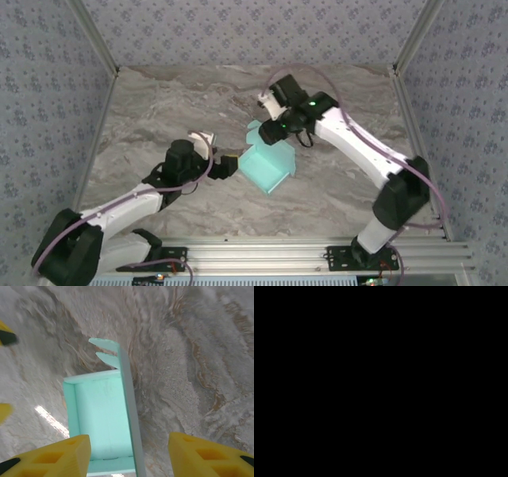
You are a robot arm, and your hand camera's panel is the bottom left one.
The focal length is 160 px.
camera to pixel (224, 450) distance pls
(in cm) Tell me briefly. Looking through the camera, pixel (224, 450) is about 6.7 cm away.
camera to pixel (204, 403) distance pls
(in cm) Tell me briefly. Looking through the camera, pixel (204, 403) is about 26.8 cm away.
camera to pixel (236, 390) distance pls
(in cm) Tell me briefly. Looking through the camera, pixel (236, 390) is about 26.6 cm away.
